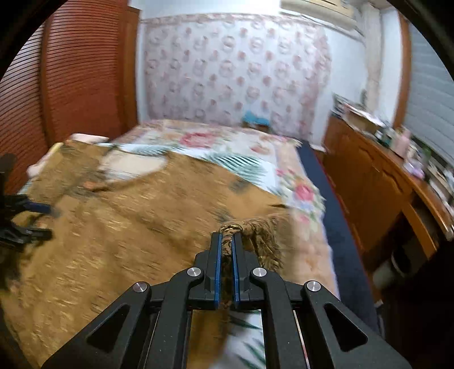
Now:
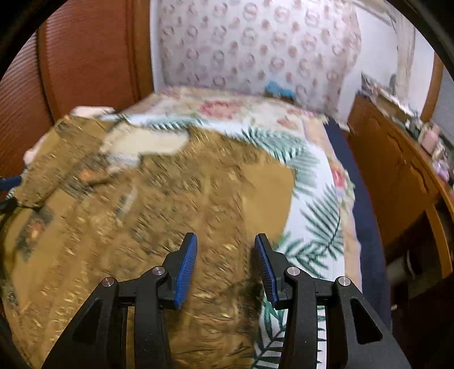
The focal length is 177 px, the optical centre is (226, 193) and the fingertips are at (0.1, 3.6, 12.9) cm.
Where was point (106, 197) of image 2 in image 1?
[107, 199]
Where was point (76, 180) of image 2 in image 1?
[80, 189]
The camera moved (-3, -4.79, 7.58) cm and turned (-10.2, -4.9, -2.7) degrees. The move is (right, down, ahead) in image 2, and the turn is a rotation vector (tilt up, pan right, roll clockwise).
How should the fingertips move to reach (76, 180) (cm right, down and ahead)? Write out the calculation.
Match in image 1: (80, 189)
Lens distortion: noticeable, but triangulation still works here
With the camera's turn undone = (80, 189) rotated by (10.2, 4.9, 2.7) degrees = (102, 152)
Shift in y = 152 − 180 = -28 px
Pixels from centre = 152 − 193 = -41 px
Depth = (focal length × move down − pixels from centre × move ahead) ÷ shift = (177 × (-4.79) − (-41) × 7.58) ÷ (-28) = (-847.83 − (-310.78)) ÷ (-28) = -537.05 ÷ (-28) = 19.2 cm
Right of the camera ≈ -22.5 cm
Down from the camera ≈ -1.9 cm
Offset = (right, down, depth) − fingertips = (-22.5, -1.9, 19.2) − (0.1, 3.6, 12.9) = (-22.6, -5.5, 6.3) cm
Would closing now pinch that exact spot? no
